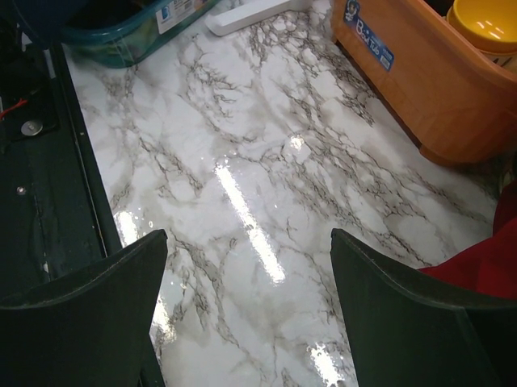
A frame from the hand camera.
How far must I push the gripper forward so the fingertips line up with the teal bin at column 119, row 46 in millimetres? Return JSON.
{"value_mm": 385}
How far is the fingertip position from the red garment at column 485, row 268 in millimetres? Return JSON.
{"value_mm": 118}
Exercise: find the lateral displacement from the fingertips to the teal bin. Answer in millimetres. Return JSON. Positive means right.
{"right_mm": -199}
